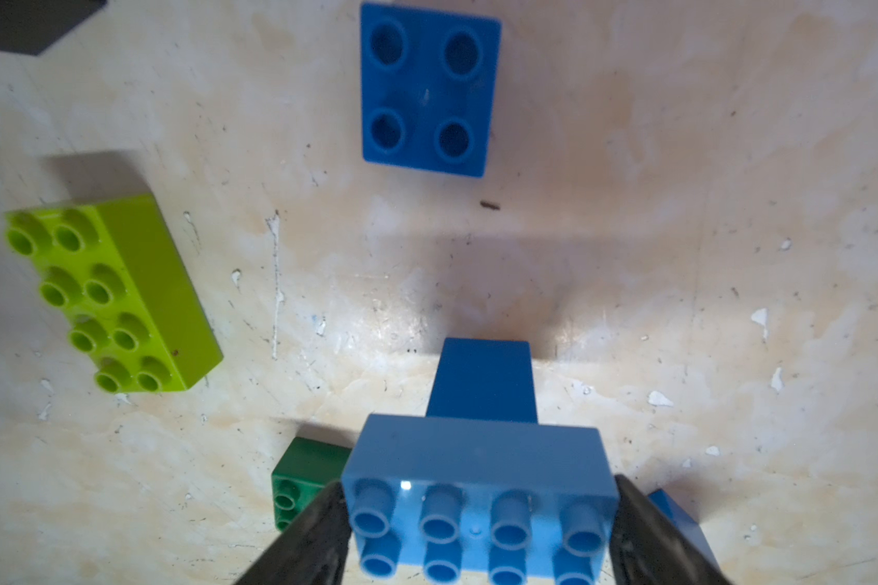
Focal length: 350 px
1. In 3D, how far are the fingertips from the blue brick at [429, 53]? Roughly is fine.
about 10 centimetres
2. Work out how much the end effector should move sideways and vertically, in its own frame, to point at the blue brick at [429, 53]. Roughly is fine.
left 1 centimetre, then up 10 centimetres
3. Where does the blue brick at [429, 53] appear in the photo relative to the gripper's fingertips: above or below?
above
